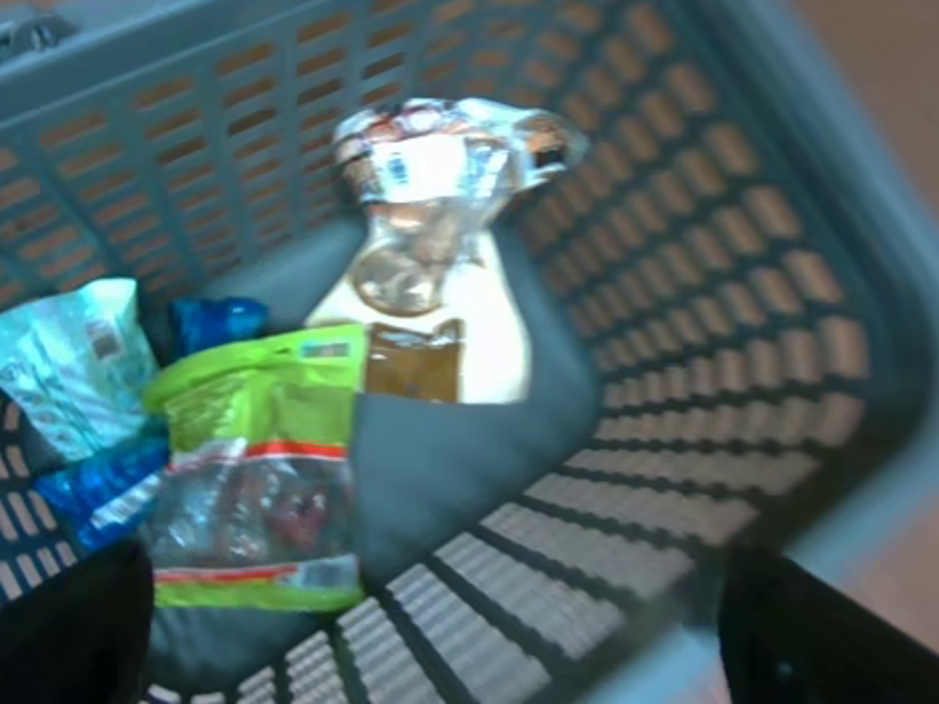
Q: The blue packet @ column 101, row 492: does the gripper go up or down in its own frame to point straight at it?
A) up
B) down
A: B
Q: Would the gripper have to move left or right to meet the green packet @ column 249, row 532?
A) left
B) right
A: A
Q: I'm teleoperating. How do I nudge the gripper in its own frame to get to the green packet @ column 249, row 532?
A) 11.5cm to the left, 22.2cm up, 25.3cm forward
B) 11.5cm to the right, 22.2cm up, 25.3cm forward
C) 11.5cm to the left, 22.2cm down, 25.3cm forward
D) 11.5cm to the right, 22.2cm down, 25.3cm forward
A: C
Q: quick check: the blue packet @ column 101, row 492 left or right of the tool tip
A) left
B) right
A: A
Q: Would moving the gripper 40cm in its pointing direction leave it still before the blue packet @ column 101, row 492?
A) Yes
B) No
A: B
